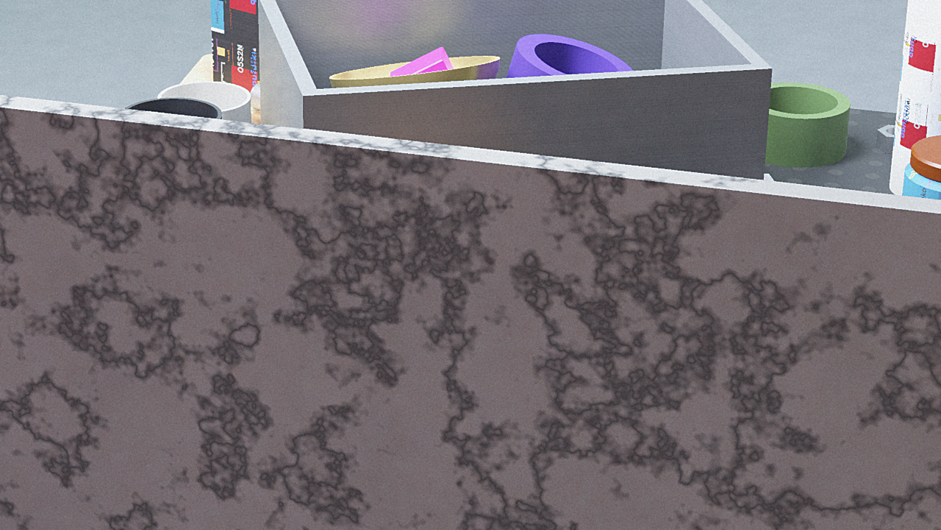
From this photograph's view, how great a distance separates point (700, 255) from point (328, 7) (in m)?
0.75

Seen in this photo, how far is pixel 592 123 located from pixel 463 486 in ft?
1.58

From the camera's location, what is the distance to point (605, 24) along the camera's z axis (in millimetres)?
2011

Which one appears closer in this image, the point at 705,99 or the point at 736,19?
the point at 705,99

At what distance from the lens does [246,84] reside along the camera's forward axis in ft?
7.23

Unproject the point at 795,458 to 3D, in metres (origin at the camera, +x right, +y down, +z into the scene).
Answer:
(0.191, 0.113, 1.308)

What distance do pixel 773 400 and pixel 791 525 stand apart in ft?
0.27

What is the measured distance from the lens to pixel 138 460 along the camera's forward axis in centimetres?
143.0

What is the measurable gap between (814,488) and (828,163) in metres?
0.79

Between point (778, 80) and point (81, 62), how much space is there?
1.37 m

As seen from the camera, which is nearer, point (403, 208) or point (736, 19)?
point (403, 208)

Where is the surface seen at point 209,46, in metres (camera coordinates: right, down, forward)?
(-0.529, -0.441, 4.512)

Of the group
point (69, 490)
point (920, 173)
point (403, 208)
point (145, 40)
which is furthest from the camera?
point (145, 40)

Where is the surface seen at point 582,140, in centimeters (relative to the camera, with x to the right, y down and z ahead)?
(8.9, -9.9, 177.8)

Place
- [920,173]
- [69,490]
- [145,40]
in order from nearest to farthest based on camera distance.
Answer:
[69,490], [920,173], [145,40]

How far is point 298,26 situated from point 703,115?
382 mm

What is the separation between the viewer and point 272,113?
74.95 inches

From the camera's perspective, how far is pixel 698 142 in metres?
1.80

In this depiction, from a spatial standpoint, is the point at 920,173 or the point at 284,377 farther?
the point at 920,173

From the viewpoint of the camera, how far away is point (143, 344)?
139.4 cm

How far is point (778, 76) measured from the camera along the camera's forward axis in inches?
173.55

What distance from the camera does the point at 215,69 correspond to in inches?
87.55

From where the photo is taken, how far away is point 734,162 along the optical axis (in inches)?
71.48
